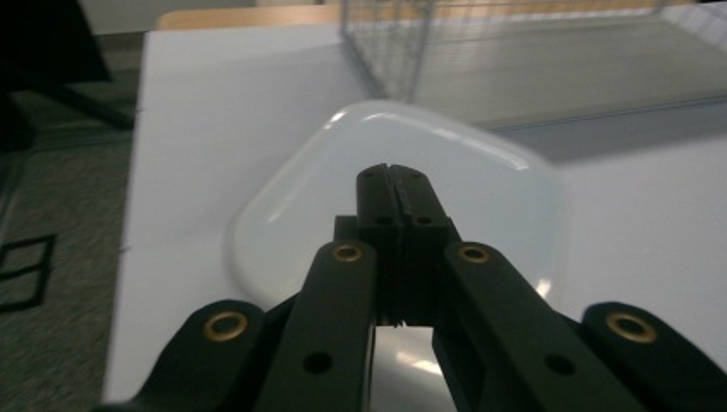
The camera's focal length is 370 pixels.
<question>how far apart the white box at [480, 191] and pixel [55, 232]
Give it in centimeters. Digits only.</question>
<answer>111.2</answer>
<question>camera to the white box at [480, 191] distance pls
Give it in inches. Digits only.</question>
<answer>9.6</answer>
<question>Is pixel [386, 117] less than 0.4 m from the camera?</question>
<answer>Yep</answer>
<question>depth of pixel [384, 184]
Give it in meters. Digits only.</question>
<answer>0.107</answer>
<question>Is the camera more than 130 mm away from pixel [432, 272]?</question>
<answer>Nope</answer>
